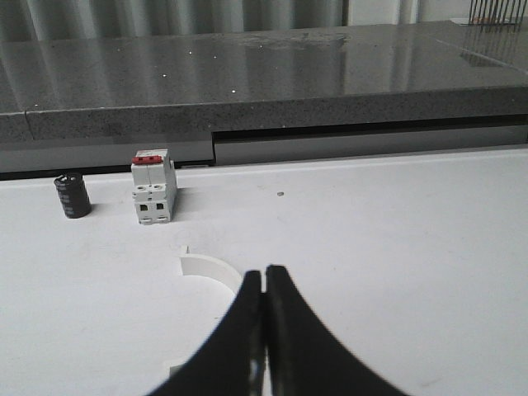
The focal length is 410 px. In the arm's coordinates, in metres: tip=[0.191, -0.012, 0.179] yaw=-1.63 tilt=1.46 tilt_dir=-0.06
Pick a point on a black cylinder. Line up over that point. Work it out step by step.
Black cylinder: pixel (73, 195)
Going straight down, the gripper lands: below the picture
Gap right in the picture ≈ -0.223 m
Gap up in the picture ≈ 0.323 m
Picture right, in the arm's axes = (cos(yaw), sin(yaw)) = (cos(-1.63), sin(-1.63)) = (-0.059, -0.998)
Picture up, in the arm's axes = (-sin(yaw), cos(yaw)) = (0.998, -0.059)
Move = gap right × picture right + gap up × picture up = -0.223 × (-0.059, -0.998) + 0.323 × (0.998, -0.059) = (0.336, 0.203) m
New position = tip + move = (0.191, -0.012) + (0.336, 0.203) = (0.527, 0.191) m
Distance to move = √(0.336² + 0.203²) = 0.393 m
Lined up to begin with (within 0.02 m)? 0.393 ≥ 0.02, so no
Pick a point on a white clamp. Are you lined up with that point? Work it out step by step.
White clamp: pixel (205, 269)
Going straight down, the gripper lands: below the picture
Gap right in the picture ≈ -0.061 m
Gap up in the picture ≈ 0.213 m
Picture right, in the arm's axes = (cos(yaw), sin(yaw)) = (cos(-1.63), sin(-1.63)) = (-0.059, -0.998)
Picture up, in the arm's axes = (-sin(yaw), cos(yaw)) = (0.998, -0.059)
Move = gap right × picture right + gap up × picture up = -0.061 × (-0.059, -0.998) + 0.213 × (0.998, -0.059) = (0.216, 0.048) m
New position = tip + move = (0.191, -0.012) + (0.216, 0.048) = (0.407, 0.036) m
Distance to move = √(0.216² + 0.048²) = 0.221 m
Lined up (within 0.02 m)? 0.221 ≥ 0.02, so no
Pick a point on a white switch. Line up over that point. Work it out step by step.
White switch: pixel (153, 187)
Going straight down, the gripper lands: below the picture
Gap right in the picture ≈ -0.127 m
Gap up in the picture ≈ 0.309 m
Picture right, in the arm's axes = (cos(yaw), sin(yaw)) = (cos(-1.63), sin(-1.63)) = (-0.059, -0.998)
Picture up, in the arm's axes = (-sin(yaw), cos(yaw)) = (0.998, -0.059)
Move = gap right × picture right + gap up × picture up = -0.127 × (-0.059, -0.998) + 0.309 × (0.998, -0.059) = (0.316, 0.109) m
New position = tip + move = (0.191, -0.012) + (0.316, 0.109) = (0.507, 0.097) m
Distance to move = √(0.316² + 0.109²) = 0.334 m
Lined up to begin with (within 0.02 m)? 0.334 ≥ 0.02, so no
